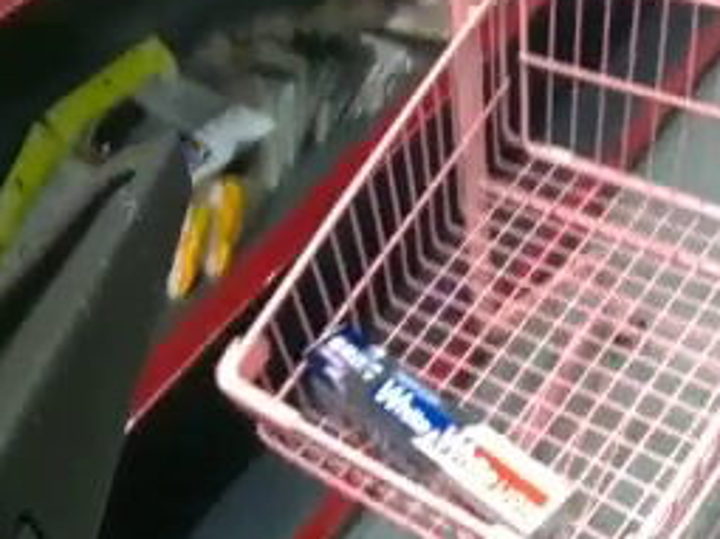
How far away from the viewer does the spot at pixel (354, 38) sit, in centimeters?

approximately 115.2 cm

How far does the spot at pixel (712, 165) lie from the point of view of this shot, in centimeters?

approximately 154.8 cm

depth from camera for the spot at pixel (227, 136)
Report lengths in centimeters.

approximately 99.9 cm

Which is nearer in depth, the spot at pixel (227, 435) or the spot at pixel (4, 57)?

the spot at pixel (4, 57)

